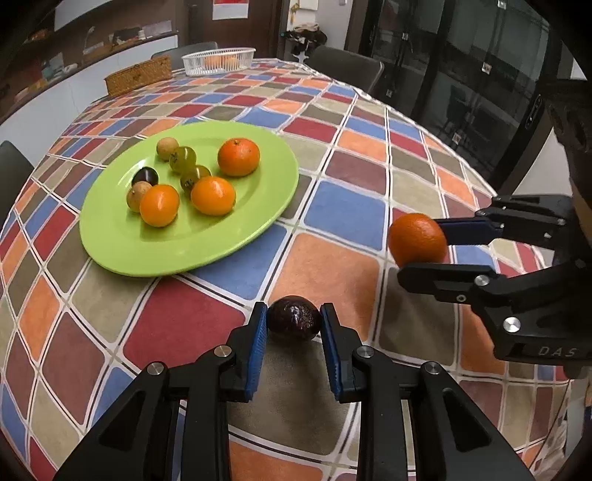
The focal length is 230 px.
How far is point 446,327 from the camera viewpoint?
14.0 cm

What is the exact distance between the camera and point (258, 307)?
11.5 cm

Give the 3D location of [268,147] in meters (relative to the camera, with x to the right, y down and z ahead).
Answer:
(-0.026, -0.108, 0.218)

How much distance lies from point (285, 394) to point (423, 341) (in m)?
0.101

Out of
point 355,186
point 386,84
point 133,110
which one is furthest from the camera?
point 386,84

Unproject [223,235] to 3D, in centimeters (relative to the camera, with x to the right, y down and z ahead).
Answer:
(-4.7, -1.1, 14.9)

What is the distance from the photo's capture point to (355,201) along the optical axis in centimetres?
20.7

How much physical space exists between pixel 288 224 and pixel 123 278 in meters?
0.139

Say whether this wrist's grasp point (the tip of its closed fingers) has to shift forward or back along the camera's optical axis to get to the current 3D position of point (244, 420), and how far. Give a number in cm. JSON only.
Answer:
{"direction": "back", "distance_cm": 3.2}

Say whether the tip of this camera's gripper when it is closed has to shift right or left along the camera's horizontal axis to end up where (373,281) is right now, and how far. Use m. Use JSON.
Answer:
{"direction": "right", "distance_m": 0.059}

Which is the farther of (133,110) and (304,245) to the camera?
(133,110)

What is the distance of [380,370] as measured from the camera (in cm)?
6.6

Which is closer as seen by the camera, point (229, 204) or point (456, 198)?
point (229, 204)

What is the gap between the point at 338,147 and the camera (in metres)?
0.268

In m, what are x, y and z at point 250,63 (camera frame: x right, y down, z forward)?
(-0.148, -0.649, 0.577)

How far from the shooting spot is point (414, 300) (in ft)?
0.498

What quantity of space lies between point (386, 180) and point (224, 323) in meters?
0.221

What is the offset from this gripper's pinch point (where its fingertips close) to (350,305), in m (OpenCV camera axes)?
(0.039, 0.001, 0.016)

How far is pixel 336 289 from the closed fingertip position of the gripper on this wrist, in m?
0.038

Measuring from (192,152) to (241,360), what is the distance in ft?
0.643

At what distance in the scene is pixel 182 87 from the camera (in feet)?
1.429

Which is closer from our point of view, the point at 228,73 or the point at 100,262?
the point at 100,262

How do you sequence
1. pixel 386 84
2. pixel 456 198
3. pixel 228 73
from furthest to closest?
pixel 386 84
pixel 228 73
pixel 456 198

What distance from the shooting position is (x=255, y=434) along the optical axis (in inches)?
3.71

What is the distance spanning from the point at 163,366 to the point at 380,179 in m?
0.256

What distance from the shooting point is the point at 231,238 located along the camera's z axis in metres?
0.146

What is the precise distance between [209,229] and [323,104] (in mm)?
364
